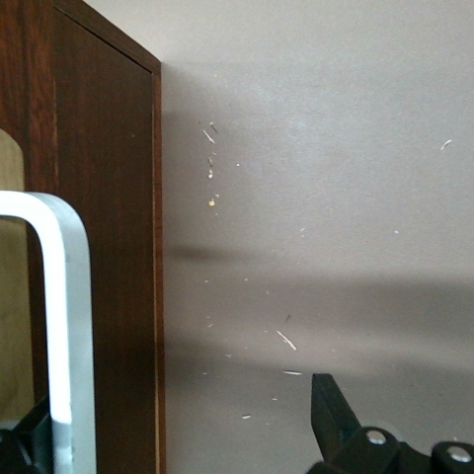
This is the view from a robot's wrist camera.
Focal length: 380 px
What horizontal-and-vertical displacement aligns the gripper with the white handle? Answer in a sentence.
Translate 3.5 cm to the left and 7.2 cm up.
